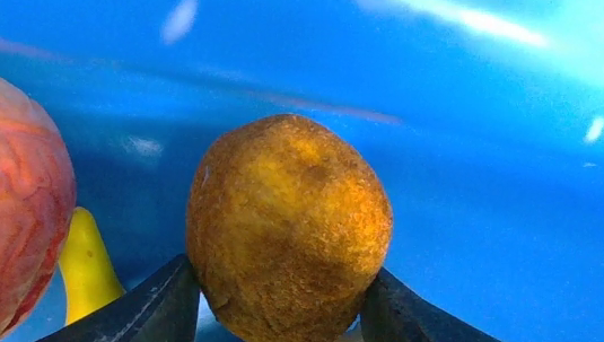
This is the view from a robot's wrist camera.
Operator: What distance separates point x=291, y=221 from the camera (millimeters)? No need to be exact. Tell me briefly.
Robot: Looks like 107 millimetres.
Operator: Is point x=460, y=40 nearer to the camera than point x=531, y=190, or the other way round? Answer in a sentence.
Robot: Point x=460, y=40 is closest.
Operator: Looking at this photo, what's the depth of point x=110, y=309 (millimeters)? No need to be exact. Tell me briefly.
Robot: Around 97 millimetres.
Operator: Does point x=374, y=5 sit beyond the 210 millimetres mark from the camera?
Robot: no
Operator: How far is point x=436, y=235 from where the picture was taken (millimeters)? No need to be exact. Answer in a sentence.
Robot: I'd say 191 millimetres.
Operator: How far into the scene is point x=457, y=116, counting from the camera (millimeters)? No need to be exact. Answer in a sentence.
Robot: That's 181 millimetres.
